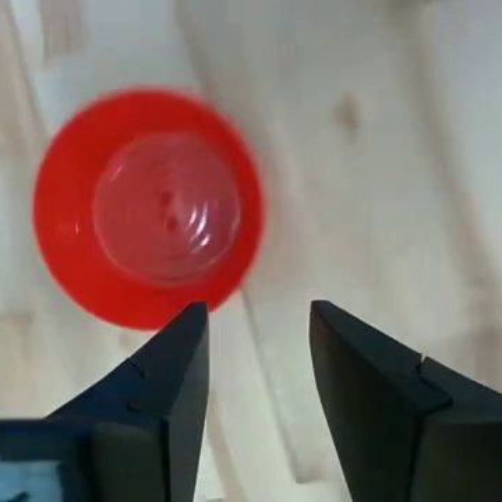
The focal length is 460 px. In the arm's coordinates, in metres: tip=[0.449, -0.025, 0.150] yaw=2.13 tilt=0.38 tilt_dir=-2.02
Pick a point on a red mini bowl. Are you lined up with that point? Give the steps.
Red mini bowl: pixel (149, 194)
Going straight down, the gripper lands at: (300, 269)
Offset right in the image ≈ -0.088 m
Offset up in the image ≈ 0.043 m
Image right, in the arm's axes = (cos(yaw), sin(yaw)) = (cos(2.13), sin(2.13)) = (-0.531, 0.848)
Image up, in the arm's axes = (-sin(yaw), cos(yaw)) = (-0.848, -0.531)
Move = offset right × image right + offset up × image up = -0.088 × (-0.531, 0.848) + 0.043 × (-0.848, -0.531) = (0.010, -0.097) m
Goal = tip + move = (0.449, -0.025) + (0.010, -0.097) = (0.459, -0.122) m
Length of the move = √(0.010² + (-0.097)²) = 0.098 m
Lined up (within 0.02 m)? 0.098 ≥ 0.02, so no
